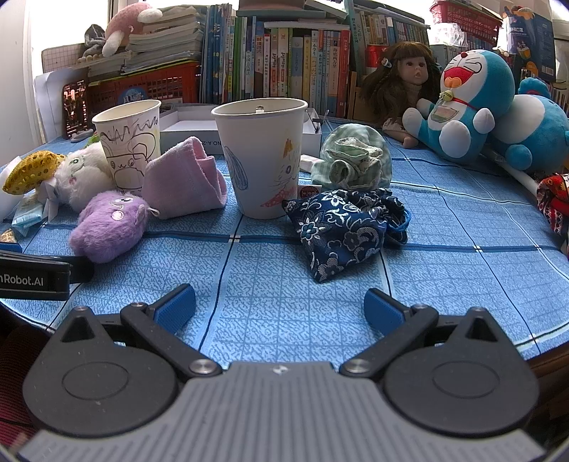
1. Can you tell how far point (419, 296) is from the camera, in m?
around 0.153 metres
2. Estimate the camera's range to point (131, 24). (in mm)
around 448 millimetres
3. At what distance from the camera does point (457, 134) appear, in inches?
around 12.1 inches
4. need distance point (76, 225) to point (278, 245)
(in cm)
around 19.6 centimetres
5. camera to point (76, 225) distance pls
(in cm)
around 20.0 centimetres
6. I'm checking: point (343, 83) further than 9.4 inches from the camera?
yep
